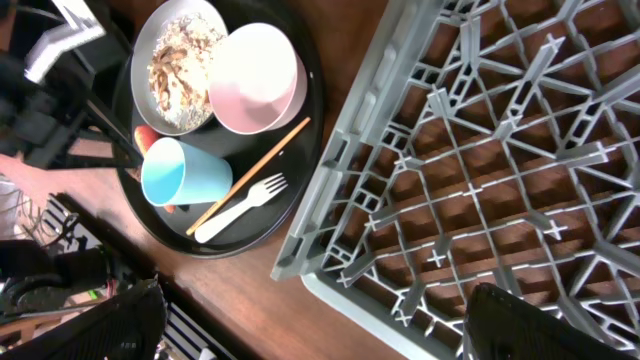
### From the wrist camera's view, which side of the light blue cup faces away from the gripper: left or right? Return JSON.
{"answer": "left"}

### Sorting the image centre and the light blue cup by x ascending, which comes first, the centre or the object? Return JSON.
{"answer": "the object"}

